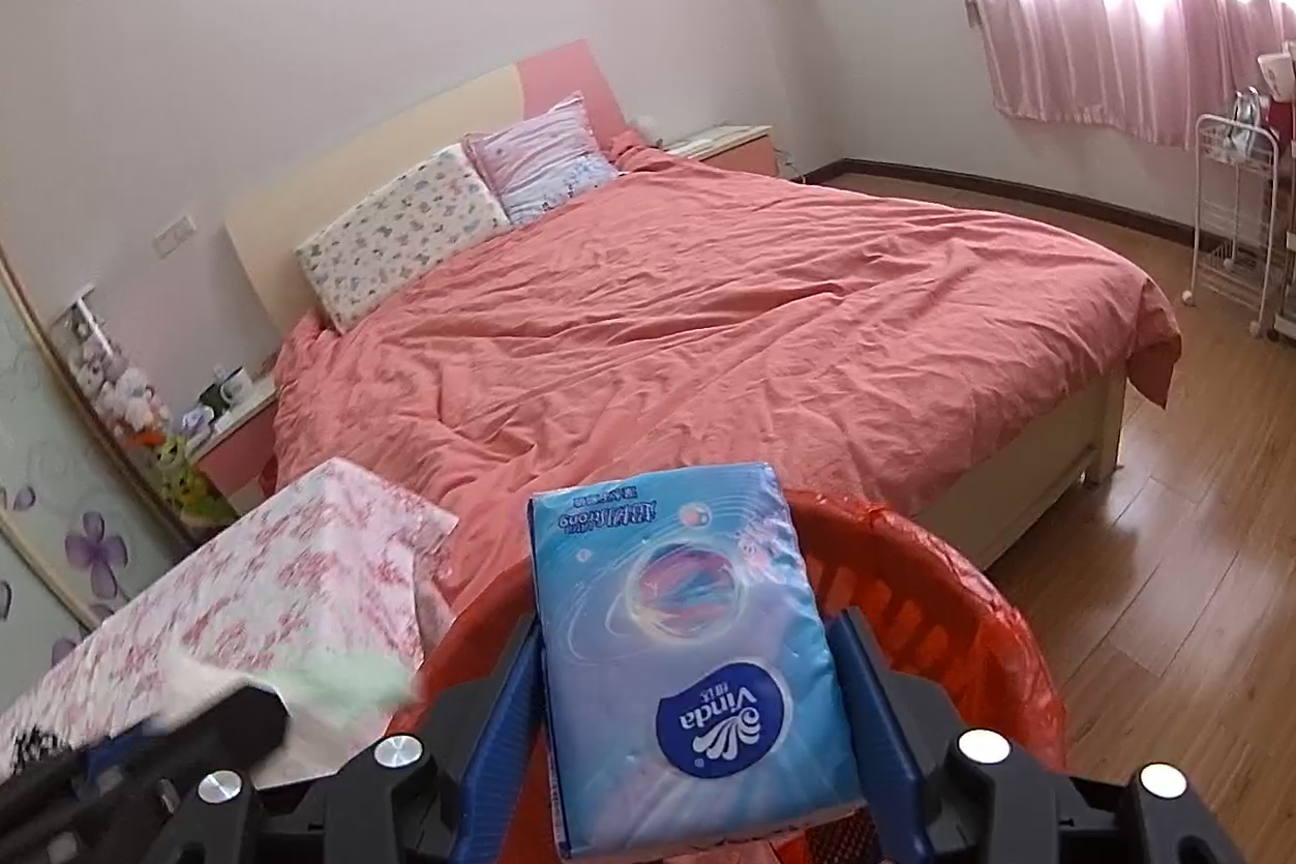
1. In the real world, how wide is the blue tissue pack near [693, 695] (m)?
0.047 m, roughly.
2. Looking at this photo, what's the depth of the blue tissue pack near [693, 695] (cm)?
Approximately 9.9 cm.
